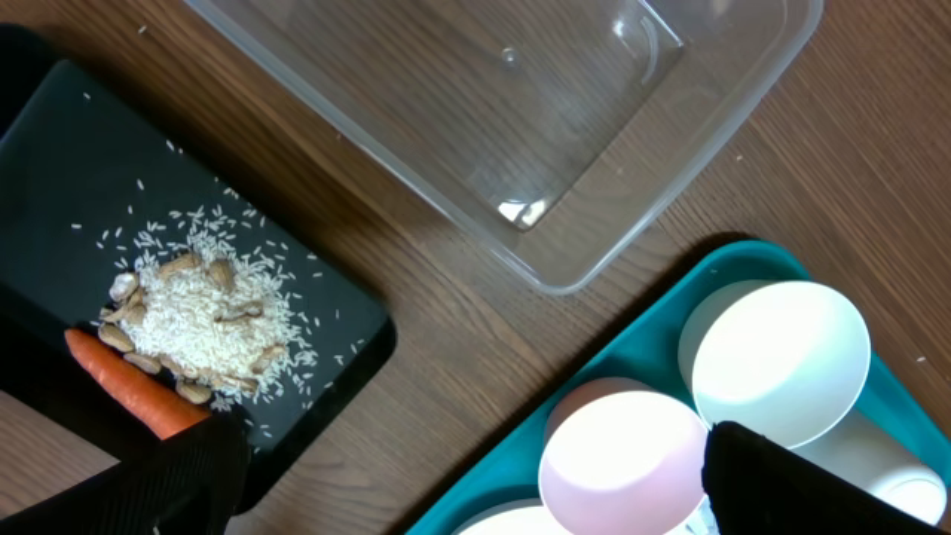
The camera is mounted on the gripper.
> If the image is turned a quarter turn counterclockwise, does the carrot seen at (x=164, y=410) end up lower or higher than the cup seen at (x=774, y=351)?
lower
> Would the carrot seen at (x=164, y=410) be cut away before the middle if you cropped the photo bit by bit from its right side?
no
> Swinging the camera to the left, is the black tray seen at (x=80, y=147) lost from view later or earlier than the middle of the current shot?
later
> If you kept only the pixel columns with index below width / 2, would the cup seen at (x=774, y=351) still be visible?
no
